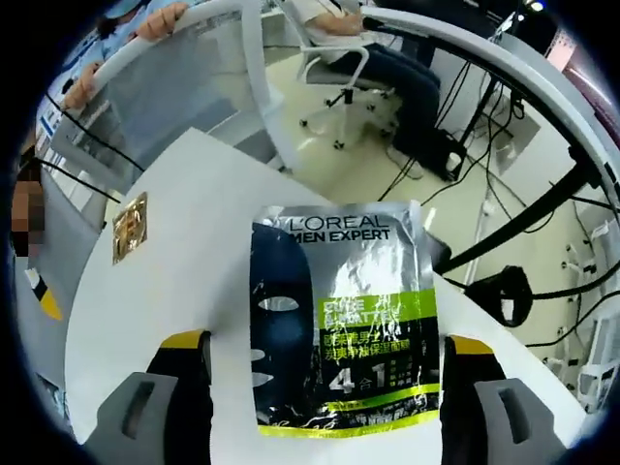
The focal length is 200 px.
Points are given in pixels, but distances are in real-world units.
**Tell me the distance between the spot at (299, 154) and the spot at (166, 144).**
As the crow flies, the spot at (299, 154) to the spot at (166, 144) is 92 centimetres.

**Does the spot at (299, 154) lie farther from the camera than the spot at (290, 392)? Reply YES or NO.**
YES

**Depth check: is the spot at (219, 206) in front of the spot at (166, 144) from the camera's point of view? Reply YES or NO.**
YES

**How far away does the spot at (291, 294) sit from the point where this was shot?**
The range from the camera to the spot at (291, 294) is 12 centimetres.

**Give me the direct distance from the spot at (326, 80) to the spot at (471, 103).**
As the crow flies, the spot at (326, 80) to the spot at (471, 103) is 85 centimetres.

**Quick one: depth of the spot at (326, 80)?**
Relative to the camera, the spot at (326, 80) sits at a depth of 82 centimetres.

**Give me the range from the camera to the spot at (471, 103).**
The distance between the lens and the spot at (471, 103) is 74 centimetres.

